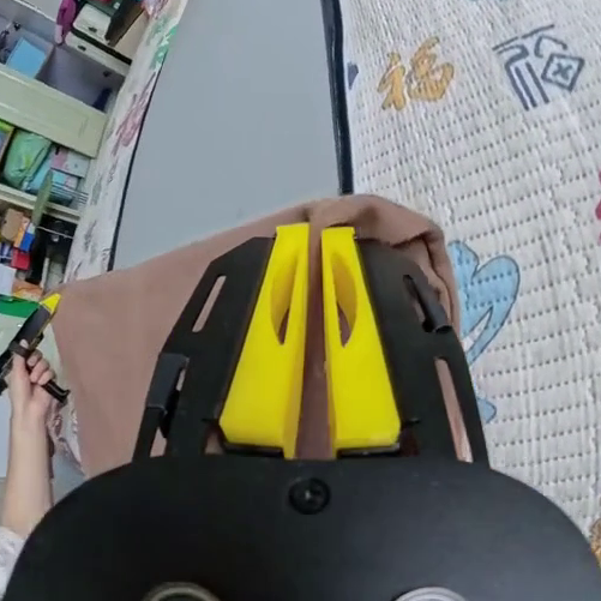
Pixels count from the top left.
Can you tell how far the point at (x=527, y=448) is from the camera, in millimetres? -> The depth is 190 millimetres.
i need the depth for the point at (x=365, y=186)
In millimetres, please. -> Close to 289 millimetres.
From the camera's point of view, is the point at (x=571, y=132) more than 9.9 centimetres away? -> Yep.
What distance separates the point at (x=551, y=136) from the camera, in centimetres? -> Estimated at 19 centimetres.
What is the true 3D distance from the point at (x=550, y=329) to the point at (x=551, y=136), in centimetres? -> Straight line: 14 centimetres.
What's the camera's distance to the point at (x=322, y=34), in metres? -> The point at (x=322, y=34) sits about 0.34 metres away.
